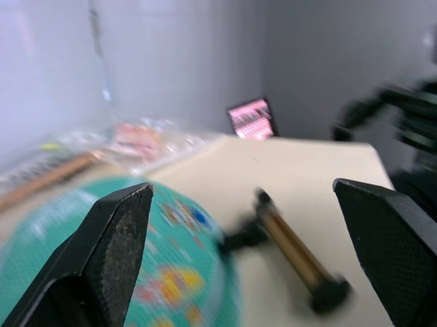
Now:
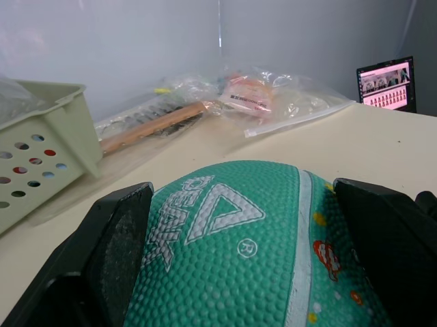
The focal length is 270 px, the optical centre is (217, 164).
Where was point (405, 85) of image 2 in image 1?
[266, 117]
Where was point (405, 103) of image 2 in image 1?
[270, 132]
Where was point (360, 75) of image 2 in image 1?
[229, 112]
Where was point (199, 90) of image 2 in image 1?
[87, 141]
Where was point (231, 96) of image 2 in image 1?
[119, 143]
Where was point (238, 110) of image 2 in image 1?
[127, 155]
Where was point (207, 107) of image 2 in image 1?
[96, 155]
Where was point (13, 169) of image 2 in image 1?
out of view
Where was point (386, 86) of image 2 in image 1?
[251, 119]
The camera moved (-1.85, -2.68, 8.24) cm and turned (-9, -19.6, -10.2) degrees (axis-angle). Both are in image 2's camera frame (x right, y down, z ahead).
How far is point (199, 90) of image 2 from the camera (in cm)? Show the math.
Same point in image 1: (87, 141)
Lens distortion: small
With the camera's turn undone = (87, 141) rotated by (9, 19.6, 10.2) degrees = (195, 88)
Shift in x = 195 - 199 = -4 px, too small to triangulate
Estimated depth ≈ 59.0 cm
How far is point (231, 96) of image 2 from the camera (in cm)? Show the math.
Same point in image 1: (119, 143)
Lens distortion: small
With the camera's turn undone = (119, 143) rotated by (9, 19.6, 10.2) degrees = (223, 93)
Shift in x = 223 - 231 = -8 px, too small to triangulate
Estimated depth ≈ 56.9 cm
